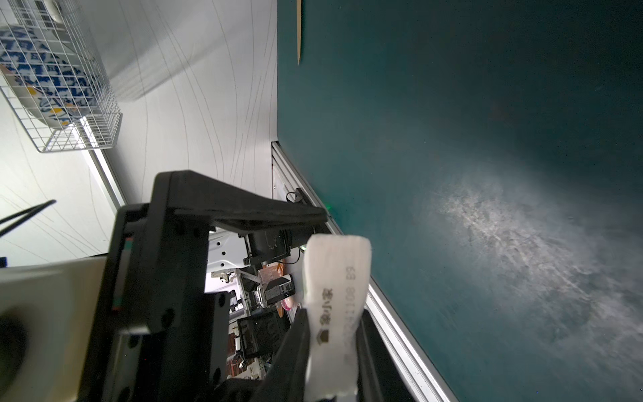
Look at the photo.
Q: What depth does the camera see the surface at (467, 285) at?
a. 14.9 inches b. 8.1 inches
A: b.
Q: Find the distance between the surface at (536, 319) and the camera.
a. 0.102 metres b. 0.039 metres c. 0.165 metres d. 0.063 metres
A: c.
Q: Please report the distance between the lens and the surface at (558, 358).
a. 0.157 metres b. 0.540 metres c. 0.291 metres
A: a.
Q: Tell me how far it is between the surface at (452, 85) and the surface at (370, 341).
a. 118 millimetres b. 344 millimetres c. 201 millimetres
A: c.
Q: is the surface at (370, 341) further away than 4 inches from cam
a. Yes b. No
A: b.
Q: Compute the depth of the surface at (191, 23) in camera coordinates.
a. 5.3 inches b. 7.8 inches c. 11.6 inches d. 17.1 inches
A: d.
